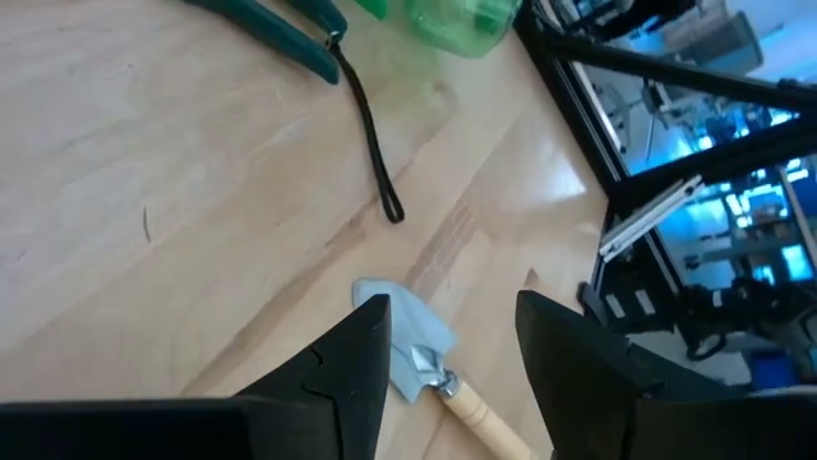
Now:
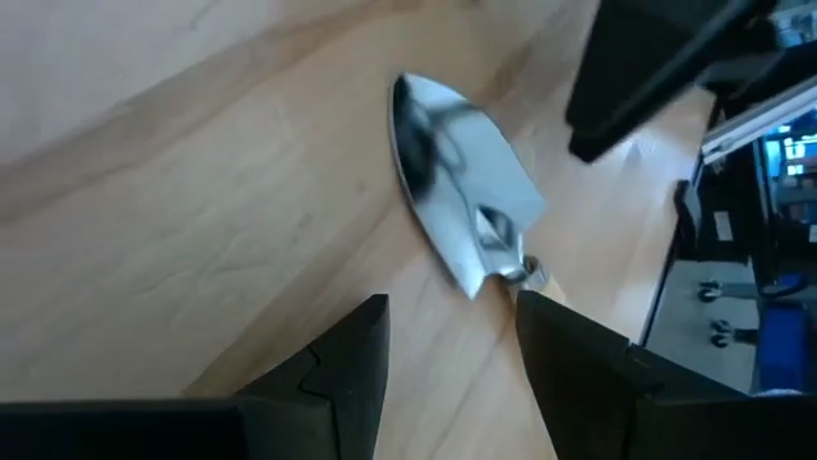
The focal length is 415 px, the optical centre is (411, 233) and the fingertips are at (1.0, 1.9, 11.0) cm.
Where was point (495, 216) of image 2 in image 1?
[424, 349]
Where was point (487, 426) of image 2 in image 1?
out of view
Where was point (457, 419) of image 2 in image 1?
out of view
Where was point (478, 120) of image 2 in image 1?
[406, 295]
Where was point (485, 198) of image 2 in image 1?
[416, 340]
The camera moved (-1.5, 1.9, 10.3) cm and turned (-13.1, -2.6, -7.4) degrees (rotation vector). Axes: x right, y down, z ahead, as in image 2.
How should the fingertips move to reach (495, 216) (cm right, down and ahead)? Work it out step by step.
Match in image 1: (424, 349)
Lens distortion: small
Without the rotation = (424, 349) rotated by (13.1, 2.6, 7.4) degrees = (434, 253)
Parallax in x = 434 - 495 = -61 px
Pixels from centre = 434 - 411 = 23 px
Depth = (focal length · move right - pixels from centre · move ahead) / parallax = (415 · (-1.5) - 23 · 10.3) / (-61) = (-622.5 - 236.9) / (-61) = -859.4 / (-61) = 14.1 cm
Right of the camera = (x - centre x) · depth / focal length = (495 - 411) · 14.1 / 415 = 2.9 cm
Down from the camera = (y - centre y) · depth / focal length = (216 - 233) · 14.1 / 415 = -0.6 cm
Offset = (right, down, depth) - fingertips = (2.9, -0.6, 14.1) - (1.0, 1.9, 11.0) = (1.9, -2.5, 3.1) cm
Would closing now pinch that exact spot? no
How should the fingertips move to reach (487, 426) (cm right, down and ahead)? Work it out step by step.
Match in image 1: out of view, so can't triangulate
Depth by eye ≈ 13.5 cm
Right of the camera = (x - centre x) · depth / focal length = (487 - 411) · 13.5 / 415 = 2.5 cm
Down from the camera = (y - centre y) · depth / focal length = (426 - 233) · 13.5 / 415 = 6.3 cm
Offset = (right, down, depth) - fingertips = (2.5, 6.3, 13.5) - (1.0, 1.9, 11.0) = (1.5, 4.4, 2.5) cm
Would closing now pinch that exact spot? no
